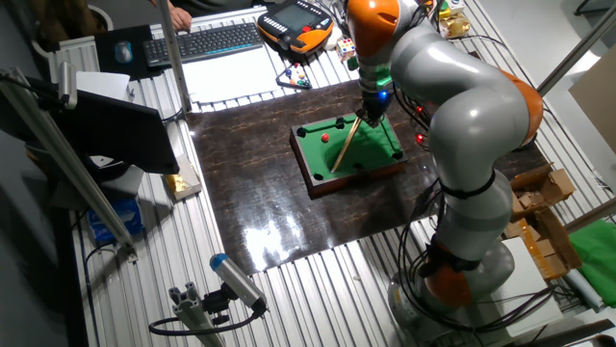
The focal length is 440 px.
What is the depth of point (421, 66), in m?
0.87
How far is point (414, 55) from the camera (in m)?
0.88
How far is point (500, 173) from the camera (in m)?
0.85
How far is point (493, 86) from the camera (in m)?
0.79
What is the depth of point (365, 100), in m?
1.23
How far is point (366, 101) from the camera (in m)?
1.23
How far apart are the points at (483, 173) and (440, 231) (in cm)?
20.3
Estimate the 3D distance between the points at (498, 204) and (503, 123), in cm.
17.6
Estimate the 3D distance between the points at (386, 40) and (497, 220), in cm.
47.5
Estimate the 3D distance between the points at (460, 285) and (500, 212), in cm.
18.9
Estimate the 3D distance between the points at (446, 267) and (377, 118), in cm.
53.7
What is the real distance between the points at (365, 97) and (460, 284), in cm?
56.1
